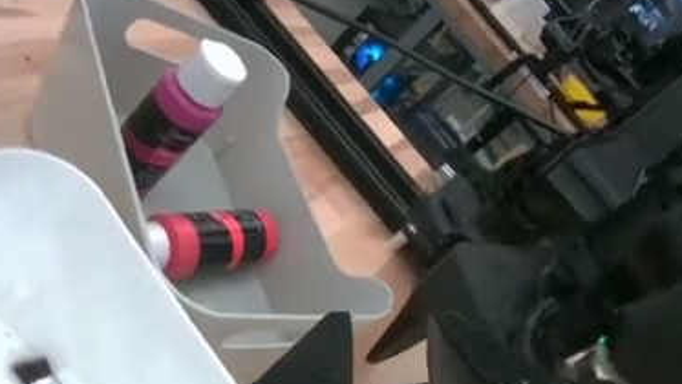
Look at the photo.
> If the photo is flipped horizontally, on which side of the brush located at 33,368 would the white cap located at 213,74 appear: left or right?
left
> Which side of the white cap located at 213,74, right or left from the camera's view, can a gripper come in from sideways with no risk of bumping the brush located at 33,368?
right
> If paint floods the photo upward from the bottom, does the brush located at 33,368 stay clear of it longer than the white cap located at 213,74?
no
